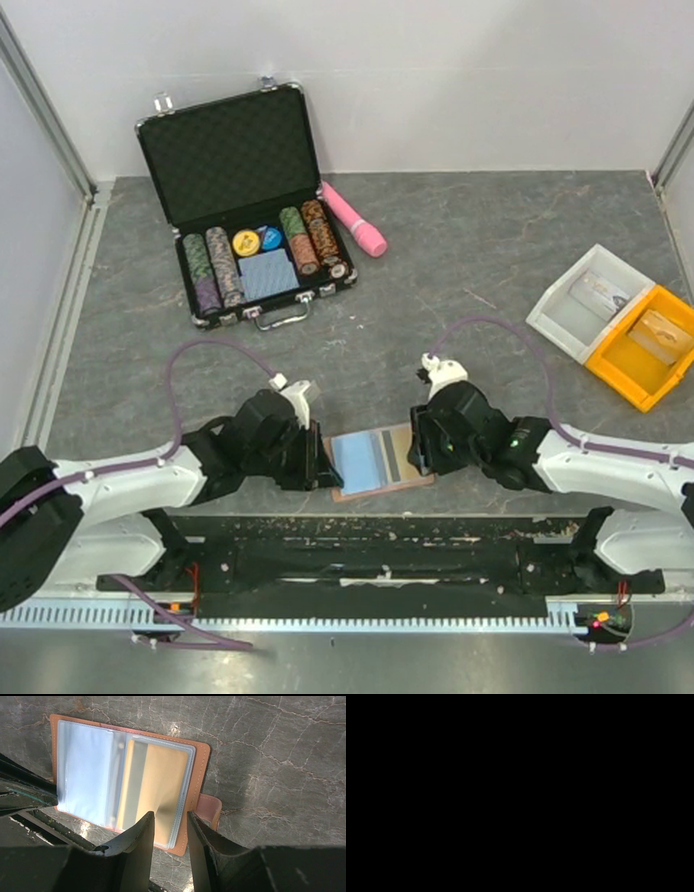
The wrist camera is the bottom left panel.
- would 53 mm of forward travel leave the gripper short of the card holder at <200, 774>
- Nope
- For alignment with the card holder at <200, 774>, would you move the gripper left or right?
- Right
